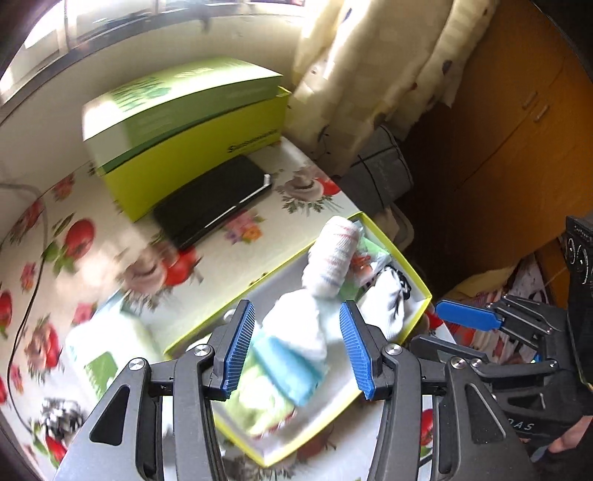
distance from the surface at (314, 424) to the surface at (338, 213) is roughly 27.0 cm
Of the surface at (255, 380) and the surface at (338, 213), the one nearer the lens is the surface at (255, 380).
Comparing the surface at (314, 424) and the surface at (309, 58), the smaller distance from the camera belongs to the surface at (314, 424).
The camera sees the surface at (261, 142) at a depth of 33.0 cm.
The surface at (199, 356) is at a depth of 7.3 cm.
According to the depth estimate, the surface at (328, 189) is 33.0 cm from the camera.
